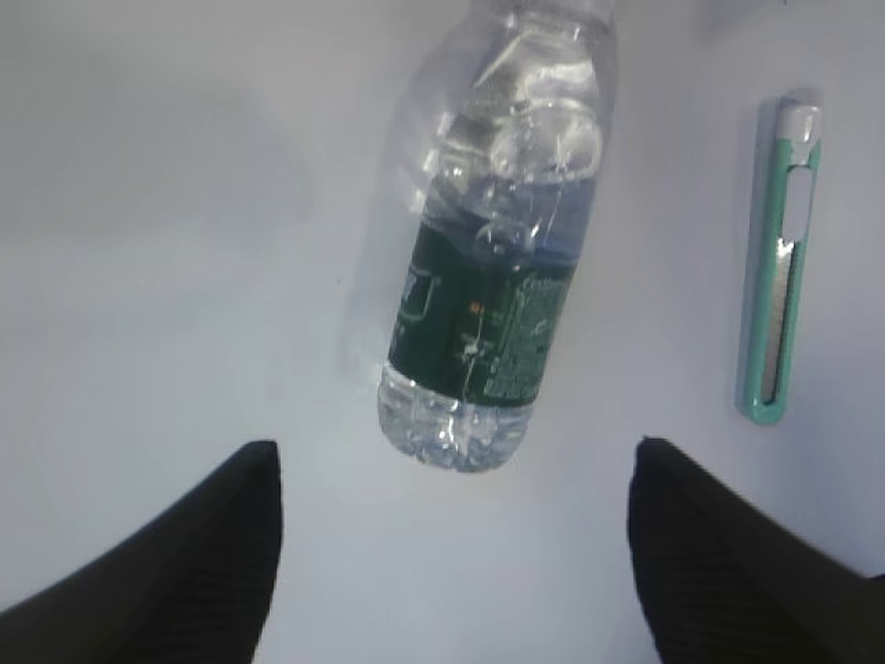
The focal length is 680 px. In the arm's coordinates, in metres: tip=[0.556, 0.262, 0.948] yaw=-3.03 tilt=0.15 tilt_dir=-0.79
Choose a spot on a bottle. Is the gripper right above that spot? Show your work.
Bottle: pixel (495, 252)
Where the gripper would land: (482, 317)
Error right in the picture ≈ 0.004 m
Error up in the picture ≈ 0.023 m
Picture right, in the arm's axes = (cos(yaw), sin(yaw)) = (cos(-3.03), sin(-3.03)) = (-0.994, -0.111)
Picture up, in the arm's axes = (-sin(yaw), cos(yaw)) = (0.111, -0.994)
Move = error right * picture right + error up * picture up = 0.004 * (-0.994, -0.111) + 0.023 * (0.111, -0.994) = (-0.001, -0.023) m
Target = tip + move = (0.556, 0.262) + (-0.001, -0.023) = (0.555, 0.239) m
Distance to move = sqrt((-0.001)^2 + (-0.023)^2) = 0.023 m
Lined up (within 0.02 m)? 0.023 >= 0.02, so no
